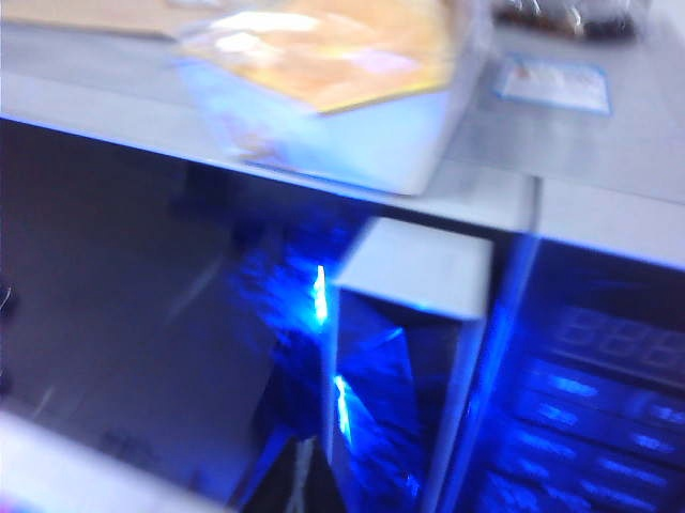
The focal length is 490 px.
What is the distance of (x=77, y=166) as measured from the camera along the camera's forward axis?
0.18m

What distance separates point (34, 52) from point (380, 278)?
21.1 cm

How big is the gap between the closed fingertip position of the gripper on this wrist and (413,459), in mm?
67

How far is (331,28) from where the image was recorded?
0.449ft

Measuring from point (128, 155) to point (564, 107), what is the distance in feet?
0.54

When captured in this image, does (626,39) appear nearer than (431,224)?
No

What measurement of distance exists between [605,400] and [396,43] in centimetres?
12.3

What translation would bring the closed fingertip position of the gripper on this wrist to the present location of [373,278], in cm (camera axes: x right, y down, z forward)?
(1.5, -3.1, 2.6)

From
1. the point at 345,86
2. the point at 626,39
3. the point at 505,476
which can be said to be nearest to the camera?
the point at 345,86

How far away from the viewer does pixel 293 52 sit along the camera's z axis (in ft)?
0.44

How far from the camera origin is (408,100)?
0.399 feet

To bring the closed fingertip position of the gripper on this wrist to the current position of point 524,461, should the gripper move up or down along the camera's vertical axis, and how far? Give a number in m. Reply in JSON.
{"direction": "down", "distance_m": 0.038}

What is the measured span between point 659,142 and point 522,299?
0.277 ft

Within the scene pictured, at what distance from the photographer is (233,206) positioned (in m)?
0.17

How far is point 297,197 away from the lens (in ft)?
0.50

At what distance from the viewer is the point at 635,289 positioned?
12.7cm

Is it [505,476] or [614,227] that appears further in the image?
[505,476]

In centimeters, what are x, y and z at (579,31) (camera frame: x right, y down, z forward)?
(12.9, -12.5, 27.4)

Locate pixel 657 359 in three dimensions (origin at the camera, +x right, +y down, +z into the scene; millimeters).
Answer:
(86, 29, 136)

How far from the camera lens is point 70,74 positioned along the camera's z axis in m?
0.21

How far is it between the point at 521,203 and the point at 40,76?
0.651 ft

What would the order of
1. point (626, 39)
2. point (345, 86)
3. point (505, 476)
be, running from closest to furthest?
1. point (345, 86)
2. point (505, 476)
3. point (626, 39)

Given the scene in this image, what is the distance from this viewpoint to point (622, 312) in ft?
0.43

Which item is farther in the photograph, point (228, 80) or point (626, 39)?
point (626, 39)

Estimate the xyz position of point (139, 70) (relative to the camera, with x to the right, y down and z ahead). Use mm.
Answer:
(-91, -80, 212)

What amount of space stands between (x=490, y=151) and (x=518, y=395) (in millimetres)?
82

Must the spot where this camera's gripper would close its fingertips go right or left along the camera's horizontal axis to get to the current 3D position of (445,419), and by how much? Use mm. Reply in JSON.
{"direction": "right", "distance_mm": 36}
